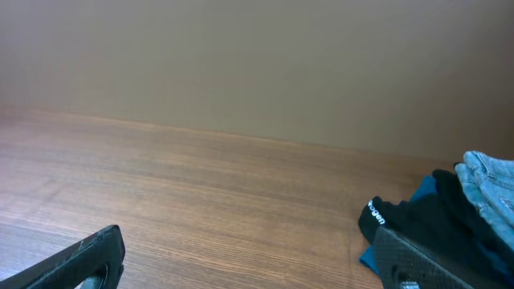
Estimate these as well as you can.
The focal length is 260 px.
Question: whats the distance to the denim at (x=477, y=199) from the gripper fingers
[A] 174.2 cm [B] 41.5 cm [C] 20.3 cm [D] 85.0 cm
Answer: [B]

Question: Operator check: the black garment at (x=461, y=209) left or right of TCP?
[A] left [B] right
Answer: [B]

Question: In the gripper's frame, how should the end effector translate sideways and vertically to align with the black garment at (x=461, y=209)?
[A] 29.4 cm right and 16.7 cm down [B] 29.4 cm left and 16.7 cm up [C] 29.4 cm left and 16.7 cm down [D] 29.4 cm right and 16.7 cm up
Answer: [A]

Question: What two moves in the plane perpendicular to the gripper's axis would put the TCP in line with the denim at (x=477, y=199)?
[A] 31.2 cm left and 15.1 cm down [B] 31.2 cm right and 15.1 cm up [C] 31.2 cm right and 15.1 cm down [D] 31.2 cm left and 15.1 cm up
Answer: [C]

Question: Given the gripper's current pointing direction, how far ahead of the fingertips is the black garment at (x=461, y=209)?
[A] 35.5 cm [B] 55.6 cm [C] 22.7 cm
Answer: [C]

